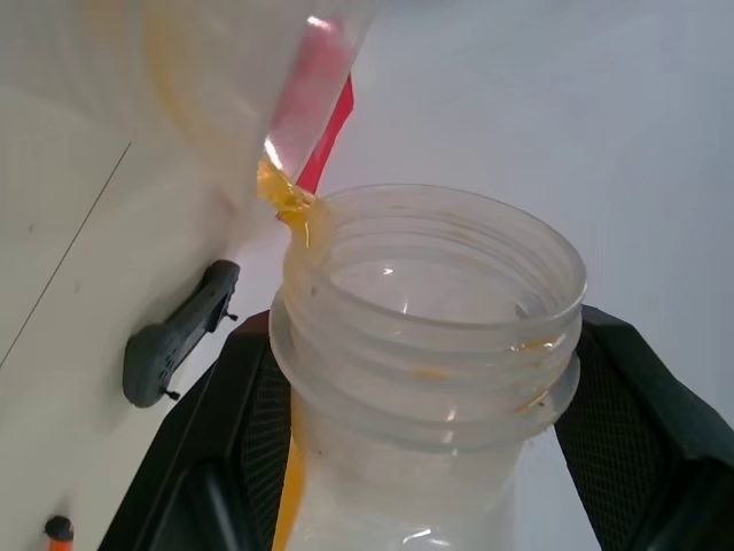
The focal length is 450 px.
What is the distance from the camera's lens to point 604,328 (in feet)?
0.247

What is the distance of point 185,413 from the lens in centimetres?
6.3

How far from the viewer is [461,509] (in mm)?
90

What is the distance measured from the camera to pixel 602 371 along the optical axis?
0.233 feet

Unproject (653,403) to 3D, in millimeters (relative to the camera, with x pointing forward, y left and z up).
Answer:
(63, -42, -18)

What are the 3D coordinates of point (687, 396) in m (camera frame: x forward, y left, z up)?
(0.064, -0.047, -0.018)

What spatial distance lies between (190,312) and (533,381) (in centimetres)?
43.5

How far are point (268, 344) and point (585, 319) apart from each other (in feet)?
0.178

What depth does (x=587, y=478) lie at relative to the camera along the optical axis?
0.240 ft

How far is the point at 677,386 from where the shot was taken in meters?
0.066

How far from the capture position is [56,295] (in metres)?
0.285

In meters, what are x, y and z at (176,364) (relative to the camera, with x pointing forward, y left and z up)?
(0.449, 0.185, -0.090)

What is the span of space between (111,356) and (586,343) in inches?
17.75

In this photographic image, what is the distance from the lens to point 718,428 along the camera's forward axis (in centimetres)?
6.0

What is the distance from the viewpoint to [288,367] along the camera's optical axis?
70 millimetres

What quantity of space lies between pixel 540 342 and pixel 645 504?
2.6 cm

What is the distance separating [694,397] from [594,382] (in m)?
0.013

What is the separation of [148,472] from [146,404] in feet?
1.381
